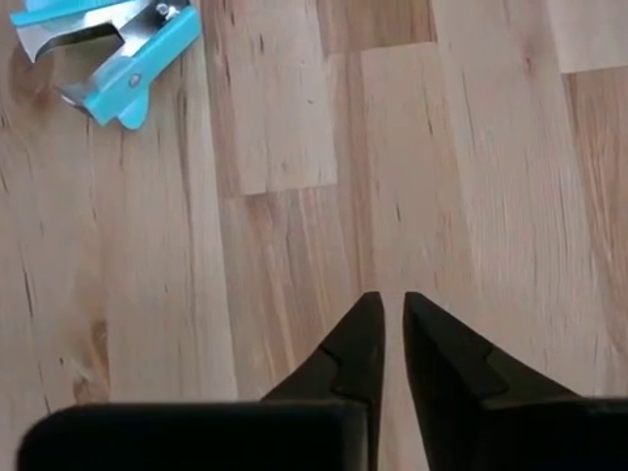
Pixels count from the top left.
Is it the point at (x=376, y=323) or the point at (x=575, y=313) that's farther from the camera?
The point at (x=575, y=313)
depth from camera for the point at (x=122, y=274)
159 mm
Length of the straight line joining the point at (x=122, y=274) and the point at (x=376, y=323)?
110 mm
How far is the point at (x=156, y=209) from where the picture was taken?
161 mm
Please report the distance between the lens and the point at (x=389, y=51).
158 mm
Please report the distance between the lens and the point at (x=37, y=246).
164 mm
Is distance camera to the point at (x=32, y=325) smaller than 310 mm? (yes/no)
Yes
